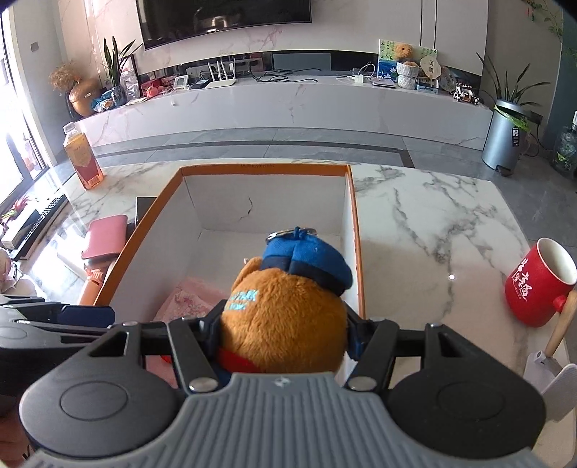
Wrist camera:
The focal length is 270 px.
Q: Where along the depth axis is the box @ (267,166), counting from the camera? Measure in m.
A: 0.308 m
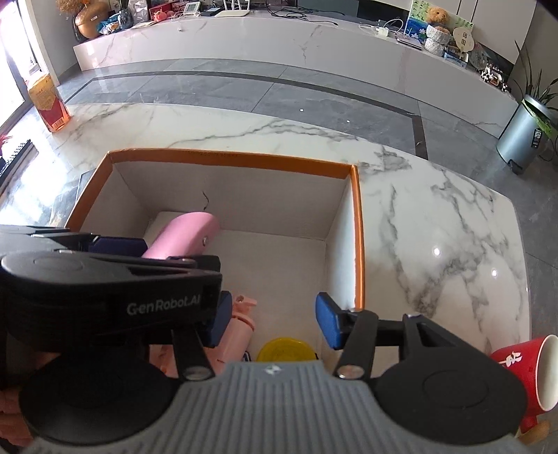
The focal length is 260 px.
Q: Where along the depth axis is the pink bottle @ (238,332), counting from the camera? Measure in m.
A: 0.196 m
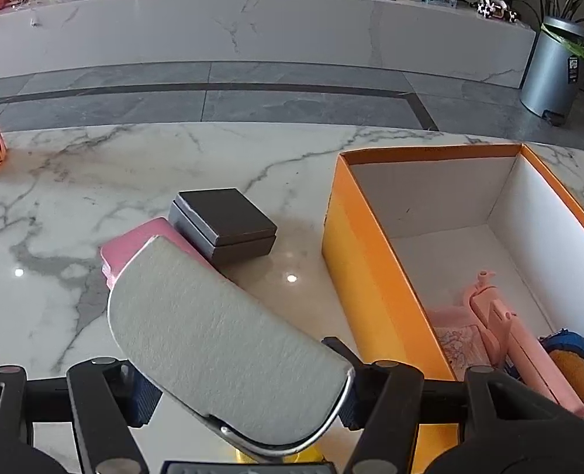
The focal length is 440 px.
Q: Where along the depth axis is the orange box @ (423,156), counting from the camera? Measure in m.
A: 0.369 m
